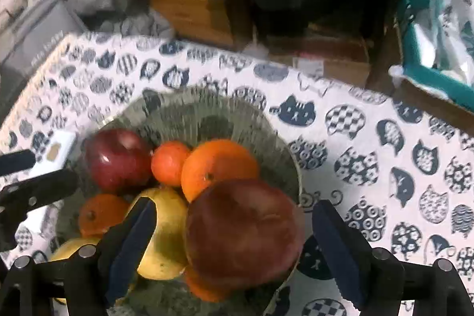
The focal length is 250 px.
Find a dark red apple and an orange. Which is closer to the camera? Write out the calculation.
Dark red apple: at (244, 229), depth ≈ 12.0 cm
Orange: at (217, 160), depth ≈ 18.7 cm
Depths: 12.0 < 18.7
Closer: dark red apple
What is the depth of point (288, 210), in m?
0.137
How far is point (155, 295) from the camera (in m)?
0.199
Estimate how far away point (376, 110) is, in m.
0.216
